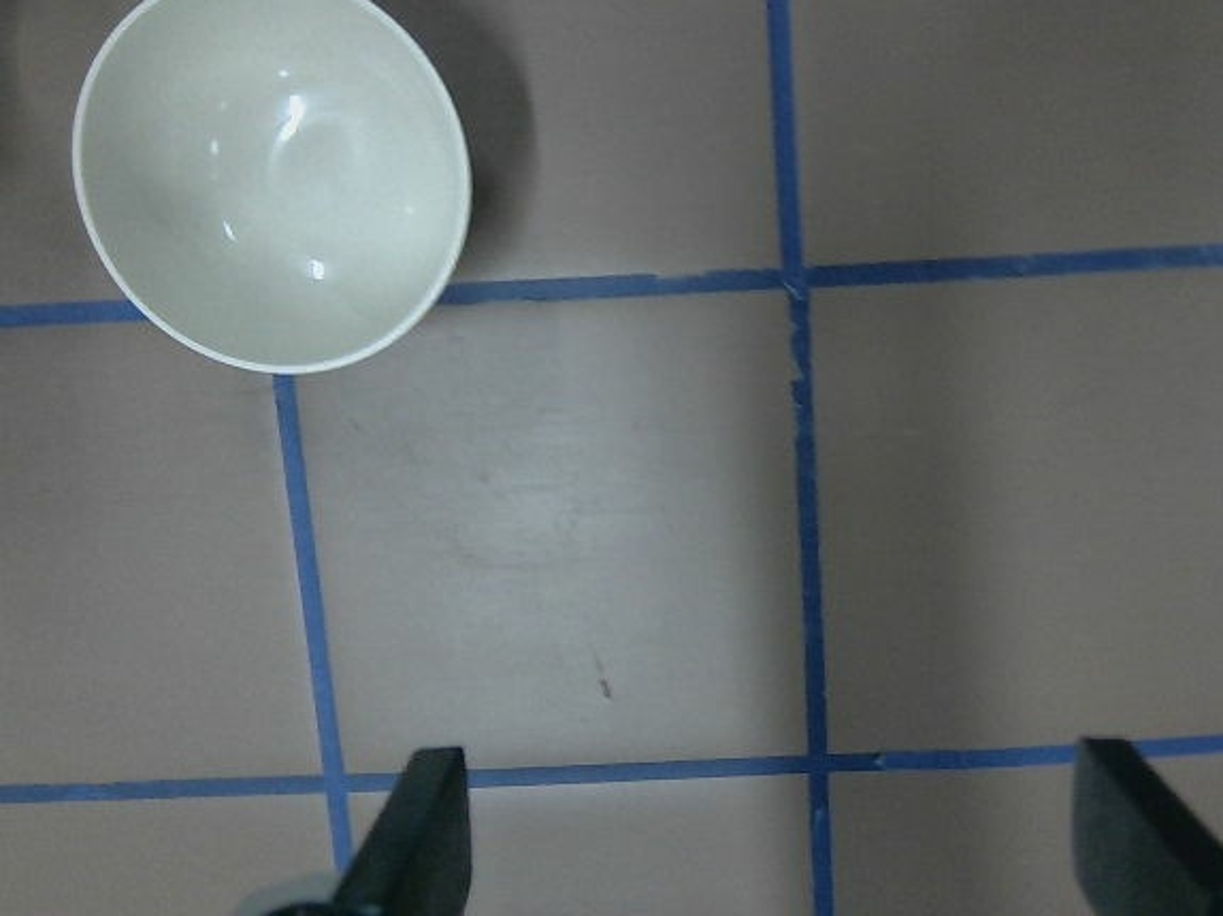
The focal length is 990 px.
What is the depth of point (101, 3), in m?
0.432
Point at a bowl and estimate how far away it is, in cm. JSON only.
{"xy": [273, 167], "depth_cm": 44.1}
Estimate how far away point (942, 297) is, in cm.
45.2
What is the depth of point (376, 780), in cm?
49.7
